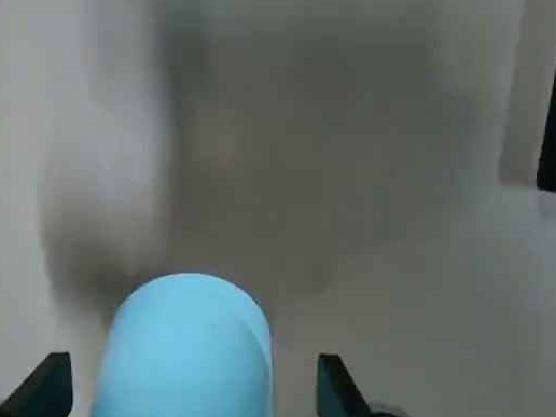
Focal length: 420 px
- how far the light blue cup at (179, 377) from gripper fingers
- 3.1 cm.
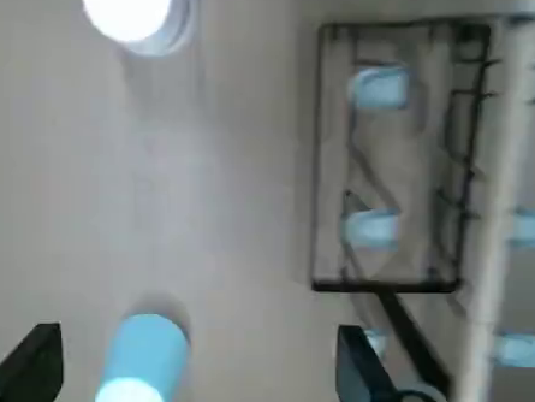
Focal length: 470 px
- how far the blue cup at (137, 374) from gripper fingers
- 24.2 cm.
